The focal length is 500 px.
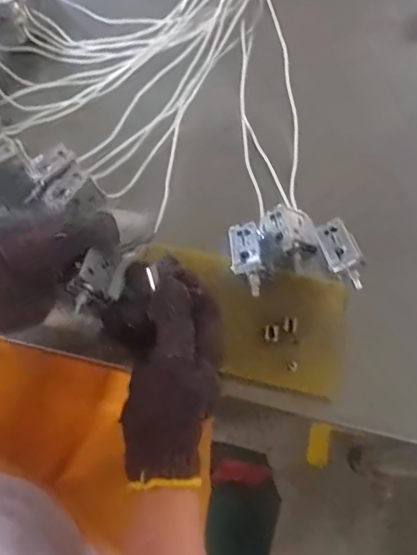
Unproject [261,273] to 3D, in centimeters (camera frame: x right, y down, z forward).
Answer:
(4.2, -0.3, 39.9)

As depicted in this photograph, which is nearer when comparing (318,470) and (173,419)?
(173,419)

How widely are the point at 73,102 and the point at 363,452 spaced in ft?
3.344

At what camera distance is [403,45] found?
0.544 m

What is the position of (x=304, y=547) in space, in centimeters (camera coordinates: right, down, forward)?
(22.3, 62.7, 117.0)

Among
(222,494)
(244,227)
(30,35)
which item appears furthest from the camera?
(222,494)

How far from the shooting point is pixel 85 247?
1.153 ft

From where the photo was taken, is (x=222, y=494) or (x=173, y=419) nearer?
(x=173, y=419)

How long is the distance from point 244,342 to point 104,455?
21.4 centimetres

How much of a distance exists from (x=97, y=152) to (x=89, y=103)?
0.058 m

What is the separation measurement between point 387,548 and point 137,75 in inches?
42.82

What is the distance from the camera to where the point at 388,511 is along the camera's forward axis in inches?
45.60

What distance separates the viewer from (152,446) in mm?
321

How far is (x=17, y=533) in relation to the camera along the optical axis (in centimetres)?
36.0

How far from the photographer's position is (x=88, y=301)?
0.364 metres

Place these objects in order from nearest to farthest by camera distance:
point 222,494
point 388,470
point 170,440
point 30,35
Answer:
1. point 170,440
2. point 30,35
3. point 388,470
4. point 222,494

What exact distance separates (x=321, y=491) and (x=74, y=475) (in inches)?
33.69

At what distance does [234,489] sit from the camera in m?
1.135

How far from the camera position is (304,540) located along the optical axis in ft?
3.872

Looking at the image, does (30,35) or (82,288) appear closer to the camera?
(82,288)

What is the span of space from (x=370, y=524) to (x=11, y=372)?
0.925 m

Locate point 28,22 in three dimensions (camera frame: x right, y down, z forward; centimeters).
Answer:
(-18.2, -25.8, 51.1)

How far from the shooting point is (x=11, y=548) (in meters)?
0.343
